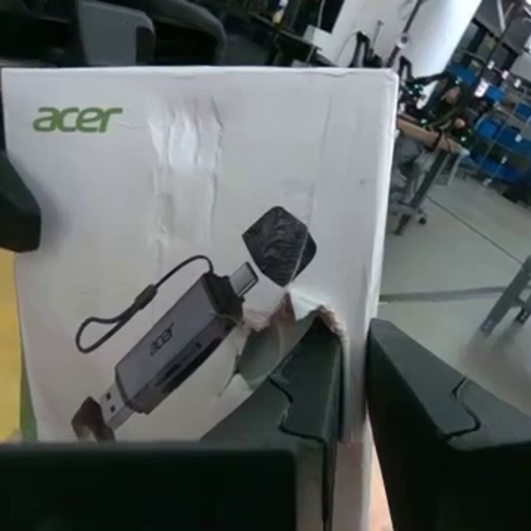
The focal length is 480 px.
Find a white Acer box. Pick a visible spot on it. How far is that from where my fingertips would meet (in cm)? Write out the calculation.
Where the fingertips would meet: at (360, 344), depth ≈ 10.9 cm
White Acer box: at (207, 170), depth ≈ 9.5 cm
Ahead = object depth − fingertip depth = 9.5 − 10.9 = -1.4 cm
Right of the fingertips ≈ -3.2 cm
Down from the fingertips ≈ -3.7 cm
Straight-line distance = √(ahead² + right² + down²) = √((-1.4)² + (-3.2)² + (-3.7)²) = 5.1 cm
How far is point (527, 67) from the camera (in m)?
5.04
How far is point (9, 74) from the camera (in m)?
0.10
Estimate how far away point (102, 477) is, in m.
0.04
